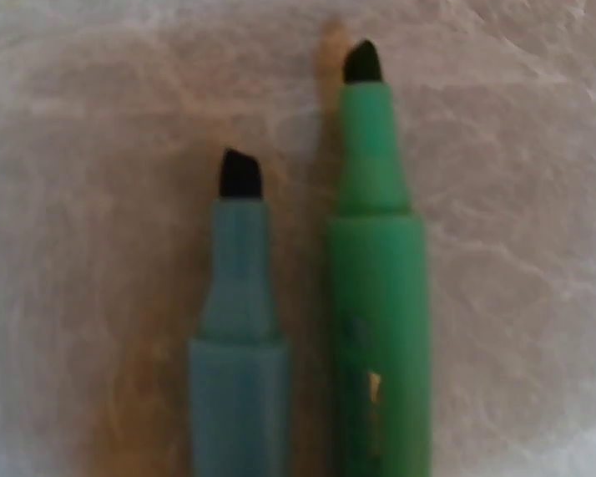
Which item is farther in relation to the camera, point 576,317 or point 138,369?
point 576,317

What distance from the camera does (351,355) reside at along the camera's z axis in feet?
0.27

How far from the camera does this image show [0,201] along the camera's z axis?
2.95 inches

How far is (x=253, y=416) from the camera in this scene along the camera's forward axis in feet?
0.24

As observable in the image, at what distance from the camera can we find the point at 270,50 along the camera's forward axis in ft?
0.28

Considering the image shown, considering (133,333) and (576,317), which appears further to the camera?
(576,317)

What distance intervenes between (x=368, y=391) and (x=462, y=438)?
3.2 centimetres

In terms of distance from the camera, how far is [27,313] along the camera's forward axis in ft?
0.25

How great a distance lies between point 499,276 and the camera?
0.10 meters

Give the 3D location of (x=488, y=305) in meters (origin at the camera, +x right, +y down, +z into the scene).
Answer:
(0.035, 0.011, 0.097)

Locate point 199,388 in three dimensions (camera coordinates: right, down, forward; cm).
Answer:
(-1.3, 2.0, 7.4)

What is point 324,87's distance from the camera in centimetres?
8.7

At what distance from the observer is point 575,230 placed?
10.2 cm

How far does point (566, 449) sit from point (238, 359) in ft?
0.27

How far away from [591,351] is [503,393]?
0.081ft

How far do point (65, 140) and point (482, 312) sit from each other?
0.08m
